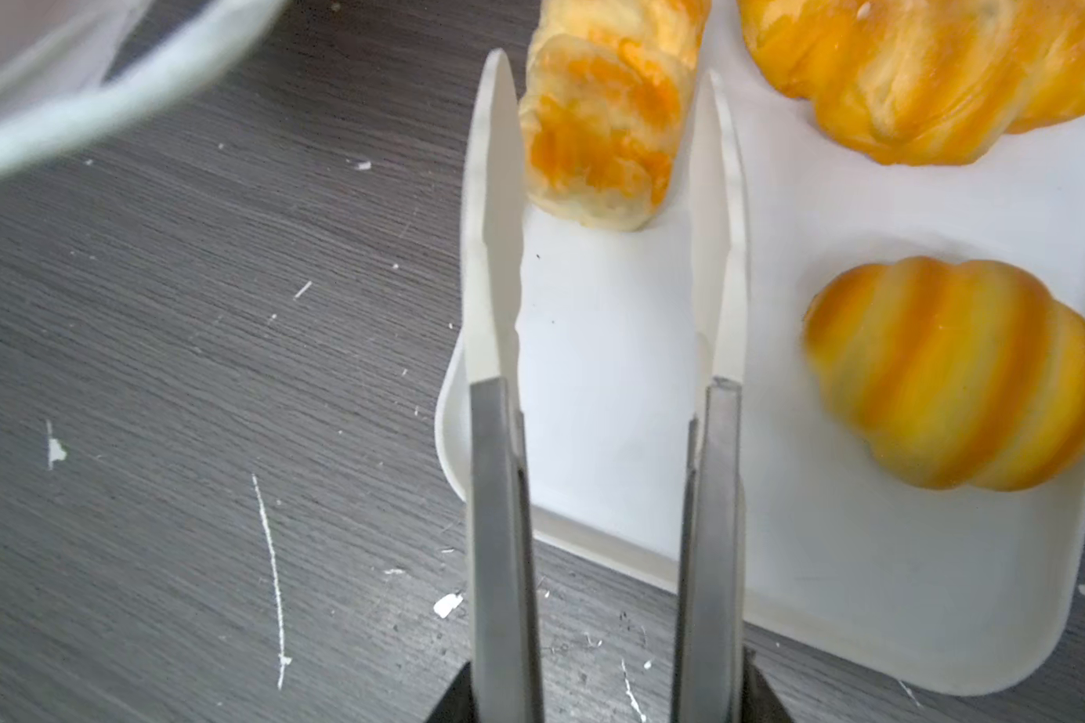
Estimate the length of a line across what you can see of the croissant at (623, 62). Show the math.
True size ~ 5.7 cm
Opposite edges: (530, 46), (696, 76)
Apparent size = sqrt((696 - 530)**2 + (76 - 46)**2) = 169 px
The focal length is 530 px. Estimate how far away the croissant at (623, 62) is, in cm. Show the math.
Distance from the camera = focal length * true size / apparent size = 530 * 5.7 / 169 = 17.9 cm
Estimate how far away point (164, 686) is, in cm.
21.1
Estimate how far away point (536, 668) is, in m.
0.074
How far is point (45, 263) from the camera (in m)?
0.245
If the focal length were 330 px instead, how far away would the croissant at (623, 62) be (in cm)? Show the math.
Distance from the camera = focal length * true size / apparent size = 330 * 5.7 / 169 = 11.1 cm
